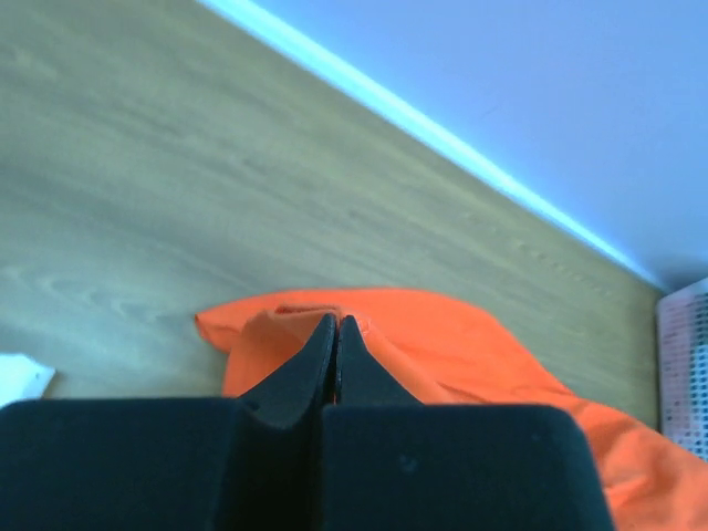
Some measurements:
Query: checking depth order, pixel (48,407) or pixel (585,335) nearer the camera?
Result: pixel (48,407)
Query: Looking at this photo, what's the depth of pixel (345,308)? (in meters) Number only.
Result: 0.417
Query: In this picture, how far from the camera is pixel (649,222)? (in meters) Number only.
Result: 0.617
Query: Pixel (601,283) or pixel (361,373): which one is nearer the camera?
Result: pixel (361,373)
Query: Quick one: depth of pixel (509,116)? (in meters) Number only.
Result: 0.512
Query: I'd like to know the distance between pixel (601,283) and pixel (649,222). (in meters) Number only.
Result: 0.109
